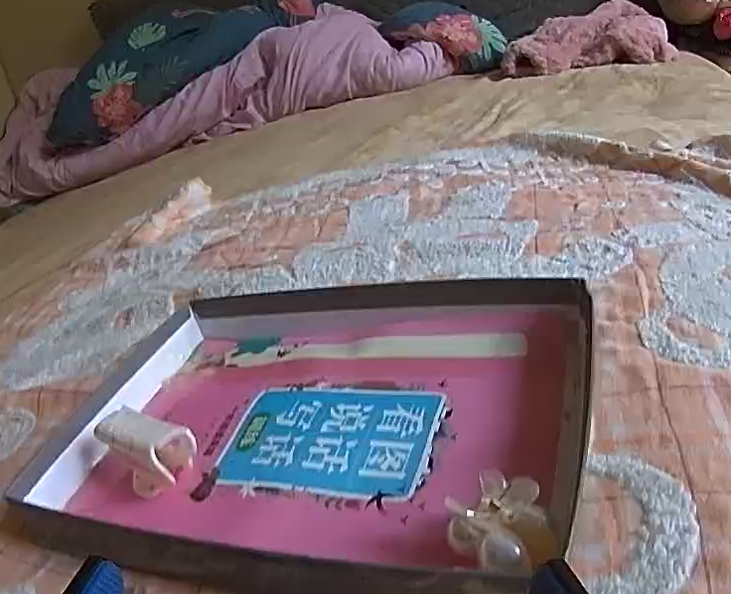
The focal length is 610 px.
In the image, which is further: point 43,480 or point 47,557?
point 43,480

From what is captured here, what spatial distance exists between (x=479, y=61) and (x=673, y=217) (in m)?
1.08

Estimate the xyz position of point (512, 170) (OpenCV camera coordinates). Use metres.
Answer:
(0.176, -0.156, 0.712)

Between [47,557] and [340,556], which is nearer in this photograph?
[340,556]

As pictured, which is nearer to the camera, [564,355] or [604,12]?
[564,355]

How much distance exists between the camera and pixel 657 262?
1.445 feet

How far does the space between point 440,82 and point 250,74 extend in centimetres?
47.8

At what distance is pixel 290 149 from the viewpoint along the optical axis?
44.83 inches

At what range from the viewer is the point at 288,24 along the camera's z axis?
169.9cm

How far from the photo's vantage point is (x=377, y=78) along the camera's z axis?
1.46 meters

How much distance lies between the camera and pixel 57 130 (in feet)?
4.86

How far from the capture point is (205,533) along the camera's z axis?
288 mm

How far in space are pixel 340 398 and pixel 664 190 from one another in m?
0.43

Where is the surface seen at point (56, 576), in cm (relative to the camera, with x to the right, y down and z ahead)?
(-17.0, 14.8, 27.8)

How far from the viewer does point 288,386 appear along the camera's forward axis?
390 millimetres

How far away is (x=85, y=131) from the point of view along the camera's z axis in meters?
1.48

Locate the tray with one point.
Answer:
[570,431]

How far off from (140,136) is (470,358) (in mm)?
1409
